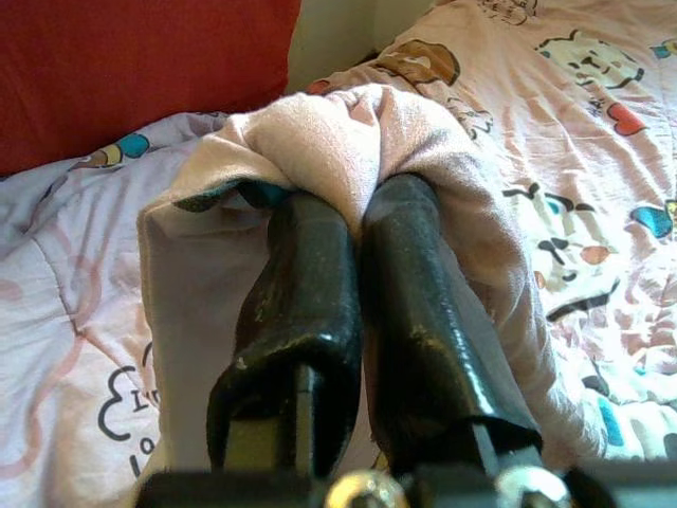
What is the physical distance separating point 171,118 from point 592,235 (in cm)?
57.2

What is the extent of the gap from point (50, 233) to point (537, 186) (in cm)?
57.4

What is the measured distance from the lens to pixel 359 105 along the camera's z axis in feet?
0.310

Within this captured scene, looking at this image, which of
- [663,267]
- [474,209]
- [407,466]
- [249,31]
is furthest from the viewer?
[249,31]

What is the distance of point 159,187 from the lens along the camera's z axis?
50.3 cm

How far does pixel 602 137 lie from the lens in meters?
0.645

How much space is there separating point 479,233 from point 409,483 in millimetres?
63

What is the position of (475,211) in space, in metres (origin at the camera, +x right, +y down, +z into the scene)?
(0.032, -0.009, 0.097)

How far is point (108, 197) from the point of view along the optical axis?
0.459 meters

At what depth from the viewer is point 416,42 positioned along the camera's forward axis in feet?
2.835

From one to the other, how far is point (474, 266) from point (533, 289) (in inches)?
0.71

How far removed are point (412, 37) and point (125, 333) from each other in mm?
810

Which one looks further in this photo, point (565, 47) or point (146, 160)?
point (565, 47)

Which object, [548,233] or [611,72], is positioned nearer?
[548,233]

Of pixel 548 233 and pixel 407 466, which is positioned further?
pixel 548 233

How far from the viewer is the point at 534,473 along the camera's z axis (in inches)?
2.29

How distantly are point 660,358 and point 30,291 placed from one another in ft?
1.911

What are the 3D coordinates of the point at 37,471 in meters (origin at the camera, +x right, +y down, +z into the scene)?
(-0.223, 0.165, 0.322)

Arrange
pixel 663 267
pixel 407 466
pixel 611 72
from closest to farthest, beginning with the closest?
pixel 407 466 → pixel 663 267 → pixel 611 72

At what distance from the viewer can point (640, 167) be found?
0.599 meters

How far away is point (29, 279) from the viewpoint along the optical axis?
378 mm

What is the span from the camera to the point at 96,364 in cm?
37.8

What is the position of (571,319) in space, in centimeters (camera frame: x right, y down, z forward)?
(24.5, 6.9, 43.3)
